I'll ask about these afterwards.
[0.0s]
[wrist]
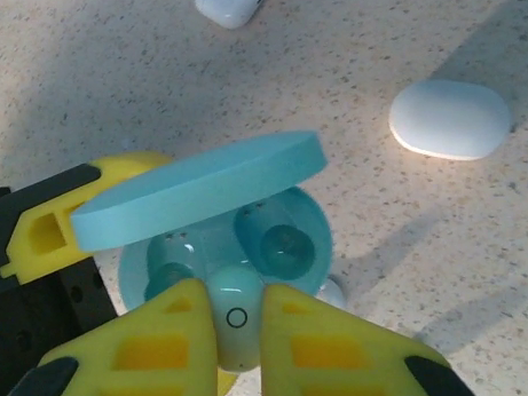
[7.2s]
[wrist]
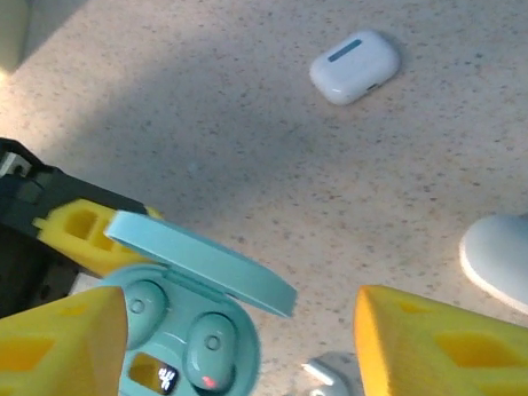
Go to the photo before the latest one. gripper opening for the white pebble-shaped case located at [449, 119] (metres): 0.042
